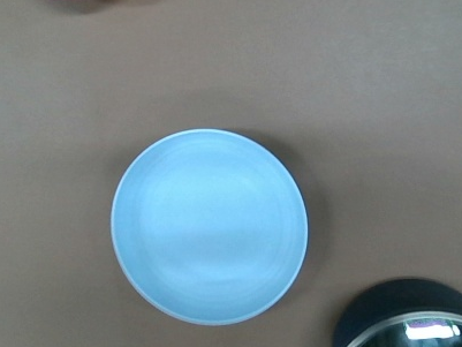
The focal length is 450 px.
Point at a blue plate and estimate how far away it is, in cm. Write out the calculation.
Pixel: (210, 232)
Endpoints: (112, 227), (307, 227)
Span in pixels = 307 - 112 = 195 px
True span ≈ 19.9 cm
Depth = focal length · true span / span in pixels = 450 · 19.9 / 195 = 45.9 cm
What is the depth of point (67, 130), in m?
0.478
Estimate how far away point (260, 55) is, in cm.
42.7
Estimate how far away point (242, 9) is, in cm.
42.0
